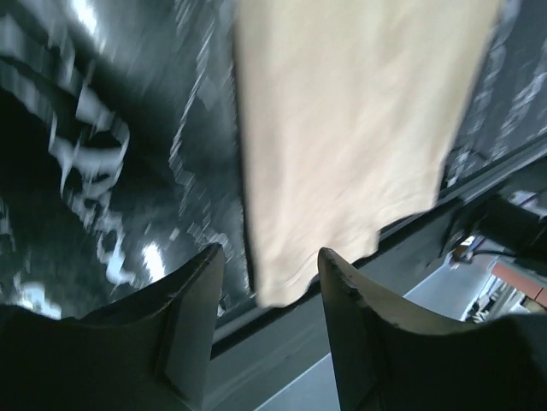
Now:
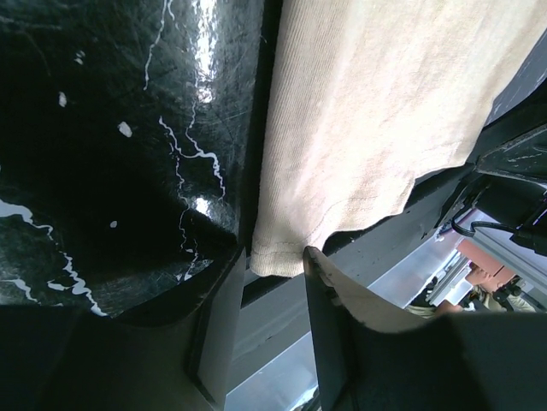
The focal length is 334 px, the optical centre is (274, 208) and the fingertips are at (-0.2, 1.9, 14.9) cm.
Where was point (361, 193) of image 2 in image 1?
[333, 244]
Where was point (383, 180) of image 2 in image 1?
[349, 232]
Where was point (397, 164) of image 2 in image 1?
[360, 219]
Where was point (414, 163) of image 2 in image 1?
[376, 215]
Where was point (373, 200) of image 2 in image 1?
[345, 247]
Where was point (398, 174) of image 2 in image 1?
[362, 226]
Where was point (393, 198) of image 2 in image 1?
[362, 244]
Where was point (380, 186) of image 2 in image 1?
[348, 236]
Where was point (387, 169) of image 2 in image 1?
[351, 224]
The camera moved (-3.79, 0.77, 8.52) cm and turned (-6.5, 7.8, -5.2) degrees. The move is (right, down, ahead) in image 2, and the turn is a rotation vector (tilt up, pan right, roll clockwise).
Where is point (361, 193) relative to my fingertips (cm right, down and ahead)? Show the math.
In image 1: (333, 244)
Lens distortion: small
Without the rotation = (333, 244) rotated by (6.5, -7.8, 5.2) degrees = (285, 209)
Parallax in x = 285 - 361 = -76 px
Pixels from centre = 285 - 274 = 11 px
Depth = (focal length * move right - pixels from centre * move ahead) / parallax = (334 * (-3.79) - 11 * 8.52) / (-76) = (-1265.86 - 93.72) / (-76) = -1359.58 / (-76) = 17.9 cm
Right of the camera = (x - centre x) * depth / focal length = (361 - 274) * 17.9 / 334 = 4.7 cm
Down from the camera = (y - centre y) * depth / focal length = (193 - 208) * 17.9 / 334 = -0.8 cm
Offset = (right, down, depth) - fingertips = (4.7, -0.8, 17.9) - (-0.2, 1.9, 14.9) = (4.9, -2.7, 3.0) cm
Between the fingers? no
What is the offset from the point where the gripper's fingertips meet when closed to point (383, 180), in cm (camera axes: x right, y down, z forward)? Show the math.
In image 1: (349, 232)
Lens distortion: small
Without the rotation = (349, 232) rotated by (6.5, -7.8, 5.2) degrees = (302, 198)
Parallax in x = 302 - 383 = -81 px
Pixels from centre = 302 - 274 = 28 px
Depth = (focal length * move right - pixels from centre * move ahead) / parallax = (334 * (-3.79) - 28 * 8.52) / (-81) = (-1265.86 - 238.56) / (-81) = -1504.42 / (-81) = 18.6 cm
Right of the camera = (x - centre x) * depth / focal length = (383 - 274) * 18.6 / 334 = 6.1 cm
Down from the camera = (y - centre y) * depth / focal length = (180 - 208) * 18.6 / 334 = -1.6 cm
Offset = (right, down, depth) - fingertips = (6.1, -1.6, 18.6) - (-0.2, 1.9, 14.9) = (6.3, -3.5, 3.7) cm
Between the fingers? no
